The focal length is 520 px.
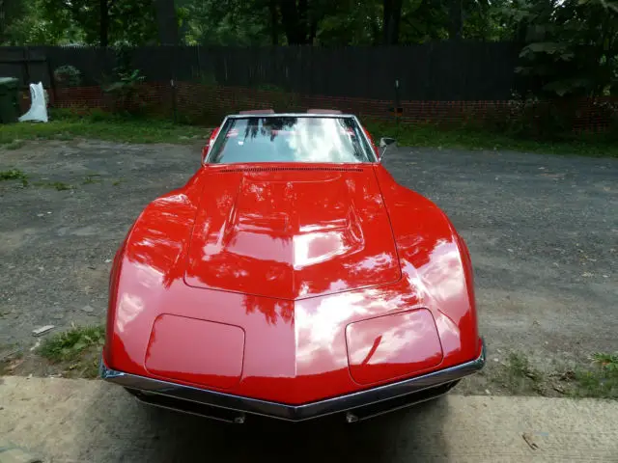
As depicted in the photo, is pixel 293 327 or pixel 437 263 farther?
pixel 437 263

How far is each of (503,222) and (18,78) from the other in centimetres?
1506

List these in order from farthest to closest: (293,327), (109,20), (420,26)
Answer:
1. (109,20)
2. (420,26)
3. (293,327)

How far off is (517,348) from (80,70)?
15.9 m

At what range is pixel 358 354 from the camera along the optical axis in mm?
2029

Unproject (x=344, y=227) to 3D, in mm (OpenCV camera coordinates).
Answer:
(189, -23, 2797)

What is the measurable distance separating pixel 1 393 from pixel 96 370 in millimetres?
491

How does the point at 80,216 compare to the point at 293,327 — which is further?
the point at 80,216

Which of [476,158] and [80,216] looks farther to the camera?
[476,158]

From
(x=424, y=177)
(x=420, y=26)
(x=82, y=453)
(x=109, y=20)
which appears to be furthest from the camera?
(x=109, y=20)

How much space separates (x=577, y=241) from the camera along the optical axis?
5.27 m

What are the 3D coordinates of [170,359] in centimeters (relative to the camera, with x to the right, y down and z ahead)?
(-54, 50, 205)

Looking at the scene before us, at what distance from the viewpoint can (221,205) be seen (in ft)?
10.2

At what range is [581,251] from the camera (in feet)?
16.5

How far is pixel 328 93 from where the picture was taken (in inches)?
560

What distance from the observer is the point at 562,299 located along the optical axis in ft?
13.1

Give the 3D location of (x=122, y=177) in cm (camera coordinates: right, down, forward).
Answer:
(-289, -84, 808)

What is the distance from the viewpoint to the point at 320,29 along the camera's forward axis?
18438mm

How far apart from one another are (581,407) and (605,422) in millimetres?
137

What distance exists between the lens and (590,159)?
981cm

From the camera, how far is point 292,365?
6.48ft

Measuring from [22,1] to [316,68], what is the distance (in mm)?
20630

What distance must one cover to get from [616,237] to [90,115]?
13361 millimetres
